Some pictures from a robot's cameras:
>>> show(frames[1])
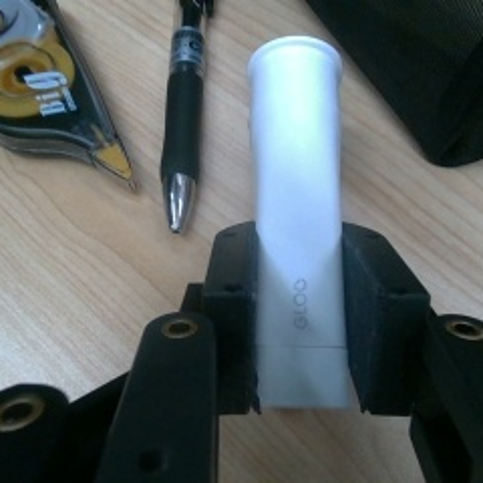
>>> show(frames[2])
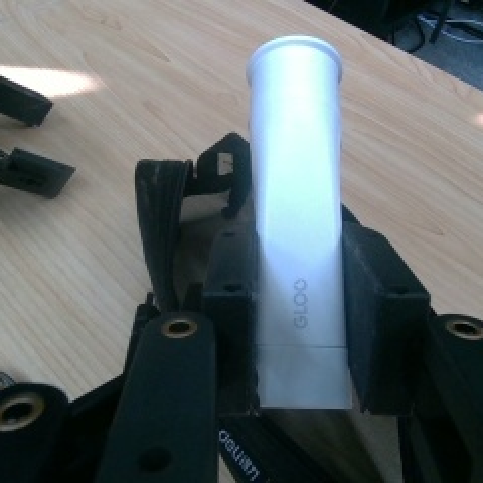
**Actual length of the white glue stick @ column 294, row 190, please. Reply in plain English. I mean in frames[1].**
around 85mm

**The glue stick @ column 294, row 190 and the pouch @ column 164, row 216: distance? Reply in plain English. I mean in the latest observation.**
Around 95mm, point to point.

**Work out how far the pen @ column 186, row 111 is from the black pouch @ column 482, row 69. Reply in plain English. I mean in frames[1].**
Close to 82mm.

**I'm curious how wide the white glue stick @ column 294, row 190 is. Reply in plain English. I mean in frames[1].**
About 18mm, judging by the image.

